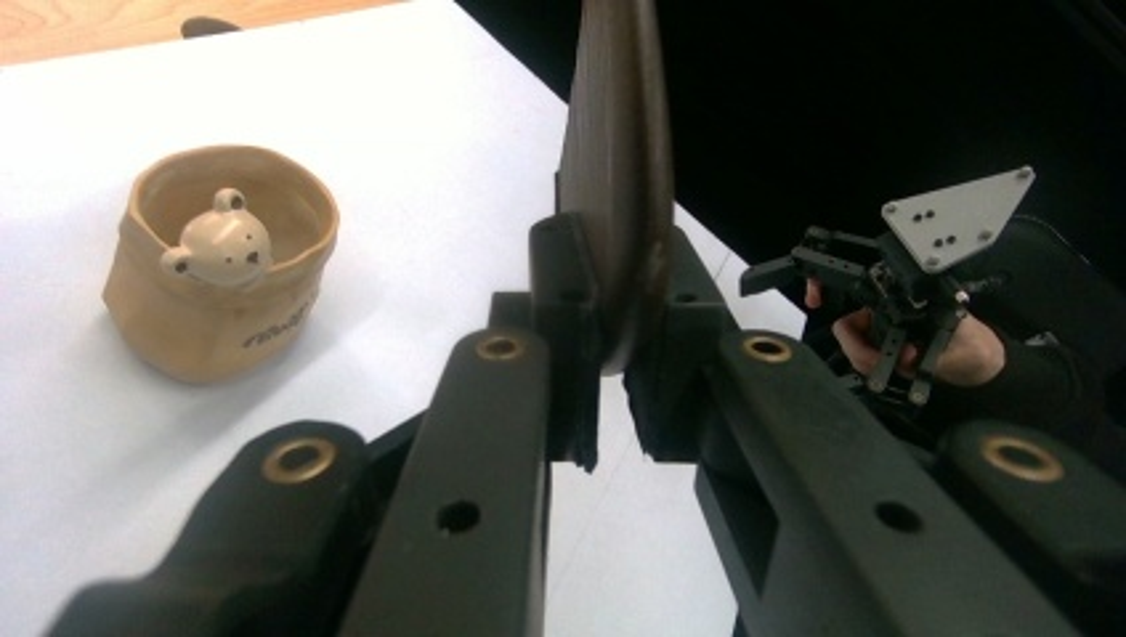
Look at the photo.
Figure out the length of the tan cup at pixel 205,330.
Roughly 10 centimetres at its longest.
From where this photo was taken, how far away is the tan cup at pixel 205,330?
23 centimetres.
